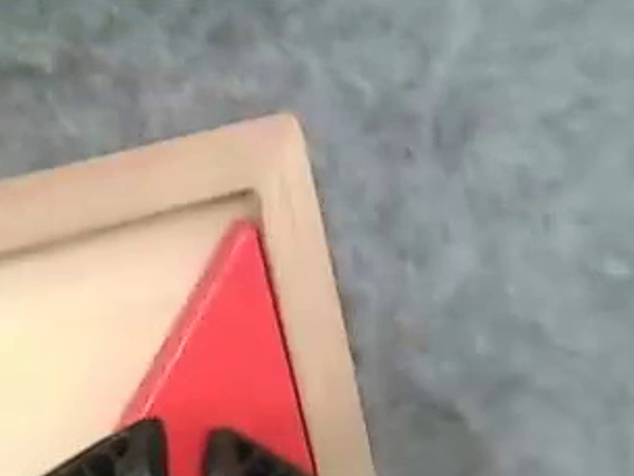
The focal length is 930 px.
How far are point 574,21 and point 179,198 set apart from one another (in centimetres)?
7.9

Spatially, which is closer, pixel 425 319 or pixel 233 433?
pixel 233 433

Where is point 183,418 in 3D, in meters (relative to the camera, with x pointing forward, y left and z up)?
(0.146, 0.021, -0.029)

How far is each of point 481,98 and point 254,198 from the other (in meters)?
0.046

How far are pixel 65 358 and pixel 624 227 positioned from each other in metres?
0.105

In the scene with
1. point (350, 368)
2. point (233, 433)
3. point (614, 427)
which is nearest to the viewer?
point (233, 433)

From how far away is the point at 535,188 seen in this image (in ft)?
0.565

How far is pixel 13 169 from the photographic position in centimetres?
14.4

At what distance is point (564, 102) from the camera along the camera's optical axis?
0.173 meters

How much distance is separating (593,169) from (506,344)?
1.39 inches

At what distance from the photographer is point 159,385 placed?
0.470 feet

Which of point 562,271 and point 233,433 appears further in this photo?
point 562,271

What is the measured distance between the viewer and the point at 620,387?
184 mm

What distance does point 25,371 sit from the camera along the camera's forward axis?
141 mm

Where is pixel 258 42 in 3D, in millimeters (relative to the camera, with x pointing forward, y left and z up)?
(155, 10, 32)

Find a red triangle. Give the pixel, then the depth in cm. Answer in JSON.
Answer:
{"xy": [231, 366], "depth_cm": 14.8}

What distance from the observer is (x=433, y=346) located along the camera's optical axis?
0.168 meters

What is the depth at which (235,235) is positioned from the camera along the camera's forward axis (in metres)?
0.149
